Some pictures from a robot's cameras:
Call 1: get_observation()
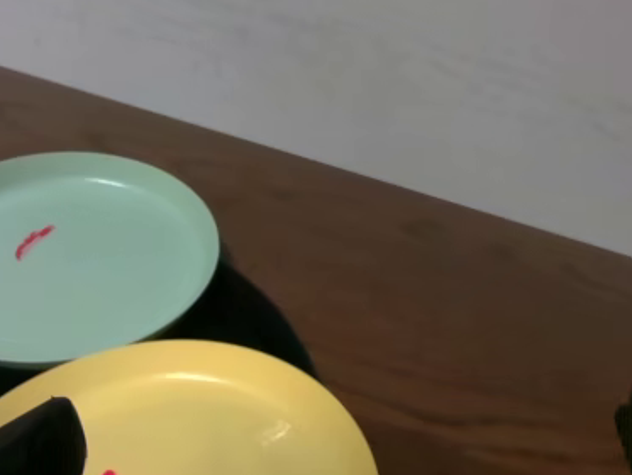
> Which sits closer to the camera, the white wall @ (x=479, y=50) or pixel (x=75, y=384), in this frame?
pixel (x=75, y=384)
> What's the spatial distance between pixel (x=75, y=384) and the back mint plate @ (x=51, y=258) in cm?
11.0
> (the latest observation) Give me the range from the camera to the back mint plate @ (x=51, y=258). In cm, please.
35.2
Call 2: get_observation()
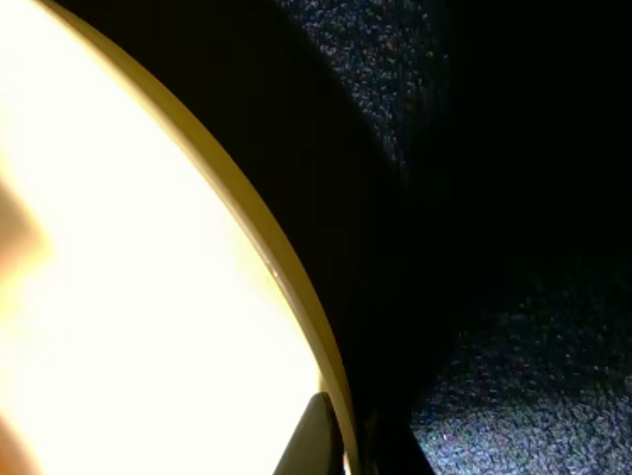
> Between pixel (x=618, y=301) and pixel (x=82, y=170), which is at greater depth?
pixel (x=82, y=170)
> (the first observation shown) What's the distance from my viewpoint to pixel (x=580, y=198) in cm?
56.5
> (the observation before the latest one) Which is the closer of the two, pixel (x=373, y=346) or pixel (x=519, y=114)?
pixel (x=373, y=346)
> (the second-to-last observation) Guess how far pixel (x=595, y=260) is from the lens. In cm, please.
56.3
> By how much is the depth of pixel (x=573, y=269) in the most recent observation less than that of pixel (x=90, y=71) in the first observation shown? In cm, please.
55.7
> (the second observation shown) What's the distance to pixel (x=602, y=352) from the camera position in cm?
8.2
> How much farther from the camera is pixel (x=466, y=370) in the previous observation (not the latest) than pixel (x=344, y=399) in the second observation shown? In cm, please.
28.8
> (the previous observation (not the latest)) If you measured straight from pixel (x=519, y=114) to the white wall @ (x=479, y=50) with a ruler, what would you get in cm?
7.7
